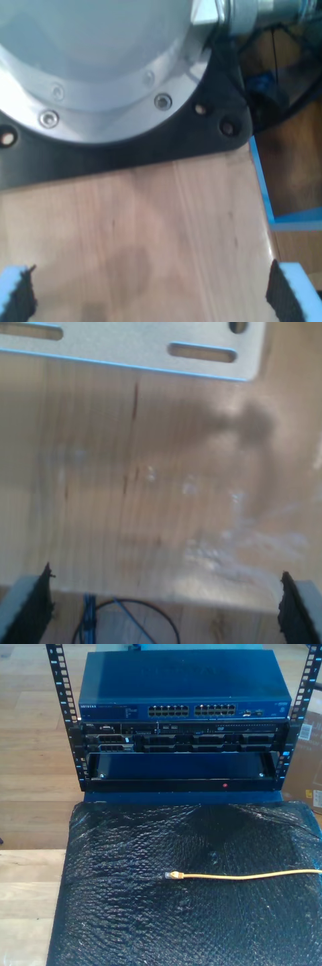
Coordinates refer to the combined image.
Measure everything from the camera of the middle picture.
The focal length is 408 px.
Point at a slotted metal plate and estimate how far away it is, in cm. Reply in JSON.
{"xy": [116, 345], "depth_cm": 18.2}
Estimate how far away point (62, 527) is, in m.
0.20
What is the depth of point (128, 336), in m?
0.18
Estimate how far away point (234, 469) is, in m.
0.20
